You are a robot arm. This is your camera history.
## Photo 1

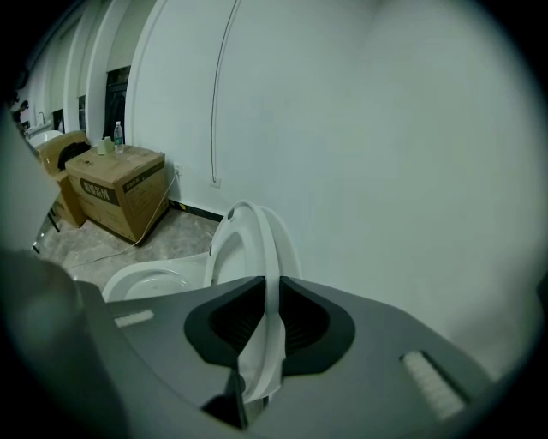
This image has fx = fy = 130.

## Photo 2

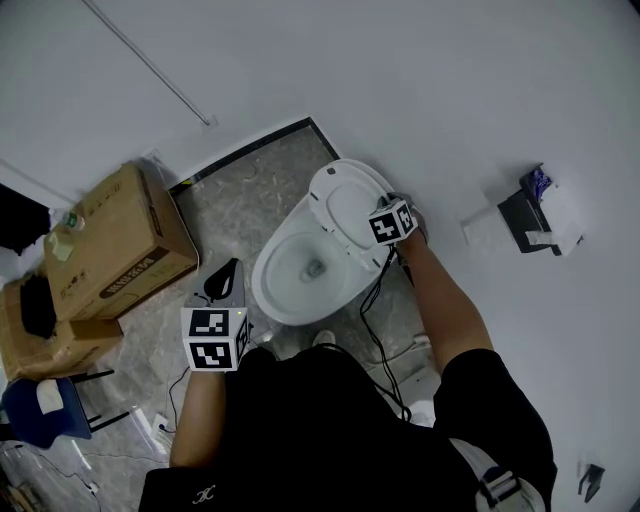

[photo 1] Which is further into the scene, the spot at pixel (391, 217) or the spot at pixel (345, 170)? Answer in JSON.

{"estimate": "spot at pixel (345, 170)"}

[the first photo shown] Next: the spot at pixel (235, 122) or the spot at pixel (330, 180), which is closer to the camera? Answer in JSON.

{"estimate": "spot at pixel (330, 180)"}

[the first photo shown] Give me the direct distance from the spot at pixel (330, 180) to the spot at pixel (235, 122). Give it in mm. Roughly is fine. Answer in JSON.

{"estimate_mm": 696}

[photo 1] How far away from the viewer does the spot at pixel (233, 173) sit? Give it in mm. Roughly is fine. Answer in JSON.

{"estimate_mm": 923}

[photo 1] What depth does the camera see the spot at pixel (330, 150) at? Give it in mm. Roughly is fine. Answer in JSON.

{"estimate_mm": 555}

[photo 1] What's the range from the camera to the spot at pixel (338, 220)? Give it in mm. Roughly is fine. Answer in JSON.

{"estimate_mm": 406}

